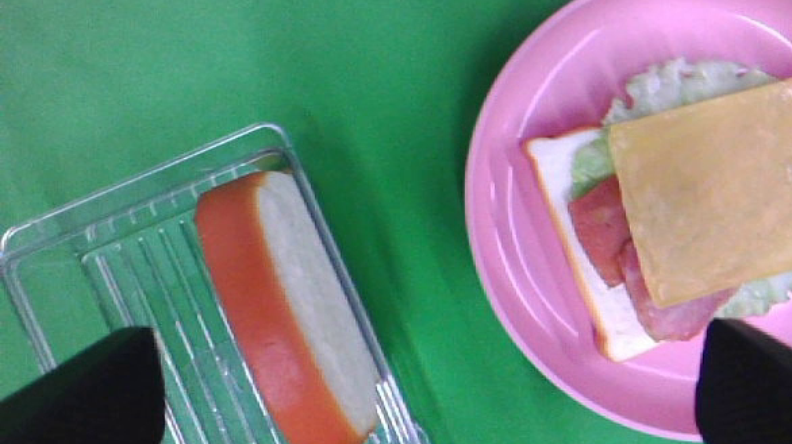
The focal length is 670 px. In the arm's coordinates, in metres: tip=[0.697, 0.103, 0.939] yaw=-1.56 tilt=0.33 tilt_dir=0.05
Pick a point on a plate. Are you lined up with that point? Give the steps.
Plate: at (746, 15)
Going straight down, the gripper lands at: (426, 243)
Offset right in the picture ~ 0.144 m
Offset up in the picture ~ 0.109 m
Picture right, in the arm's axes = (cos(yaw), sin(yaw)) = (cos(-1.56), sin(-1.56)) = (0.011, -1.000)
Picture up, in the arm's axes = (-sin(yaw), cos(yaw)) = (1.000, 0.011)
Move = offset right * picture right + offset up * picture up = 0.144 * (0.011, -1.000) + 0.109 * (1.000, 0.011) = (0.111, -0.143) m
New position = tip + move = (0.697, 0.103) + (0.111, -0.143) = (0.808, -0.040) m
Distance to move = sqrt(0.111**2 + (-0.143)**2) = 0.181 m
Lined up (within 0.02 m)? 0.181 >= 0.02, so no
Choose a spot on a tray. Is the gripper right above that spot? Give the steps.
Tray: at (110, 261)
Going straight down, the gripper lands at: (426, 243)
Offset right in the picture ~ -0.154 m
Offset up in the picture ~ -0.011 m
Picture right, in the arm's axes = (cos(yaw), sin(yaw)) = (cos(-1.56), sin(-1.56)) = (0.011, -1.000)
Picture up, in the arm's axes = (-sin(yaw), cos(yaw)) = (1.000, 0.011)
Move = offset right * picture right + offset up * picture up = -0.154 * (0.011, -1.000) + (-0.011) * (1.000, 0.011) = (-0.013, 0.154) m
New position = tip + move = (0.697, 0.103) + (-0.013, 0.154) = (0.684, 0.257) m
Distance to move = sqrt((-0.013)**2 + 0.154**2) = 0.155 m
Lined up (within 0.02 m)? 0.155 >= 0.02, so no
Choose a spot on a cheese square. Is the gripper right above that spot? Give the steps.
Cheese square: at (725, 177)
Going straight down, the gripper lands at: (426, 243)
Offset right in the picture ~ 0.129 m
Offset up in the picture ~ 0.036 m
Picture right, in the arm's axes = (cos(yaw), sin(yaw)) = (cos(-1.56), sin(-1.56)) = (0.011, -1.000)
Picture up, in the arm's axes = (-sin(yaw), cos(yaw)) = (1.000, 0.011)
Move = offset right * picture right + offset up * picture up = 0.129 * (0.011, -1.000) + 0.036 * (1.000, 0.011) = (0.037, -0.129) m
New position = tip + move = (0.697, 0.103) + (0.037, -0.129) = (0.734, -0.026) m
Distance to move = sqrt(0.037**2 + (-0.129)**2) = 0.134 m
Lined up (within 0.02 m)? 0.134 >= 0.02, so no
